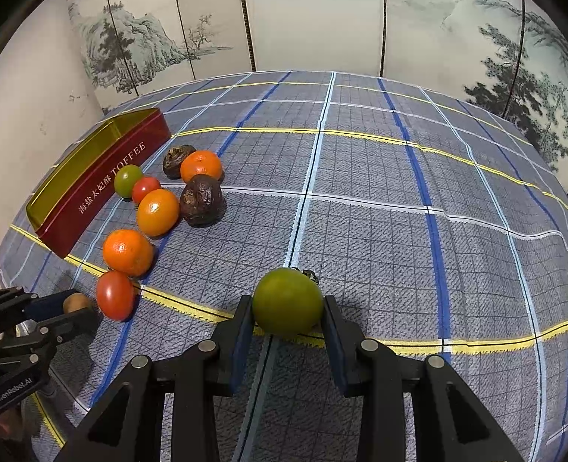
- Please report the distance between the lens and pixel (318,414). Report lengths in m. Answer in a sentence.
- From the viewpoint of this photo, pixel (318,414) is 0.090 meters away.
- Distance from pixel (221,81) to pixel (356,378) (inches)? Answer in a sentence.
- The distance from pixel (356,378) to pixel (221,81) is 23.8 inches.
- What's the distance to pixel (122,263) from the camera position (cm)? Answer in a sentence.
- The camera is separated from pixel (122,263) by 12.6 centimeters.
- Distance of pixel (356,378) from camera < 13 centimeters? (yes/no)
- yes
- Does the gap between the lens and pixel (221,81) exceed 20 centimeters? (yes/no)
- yes
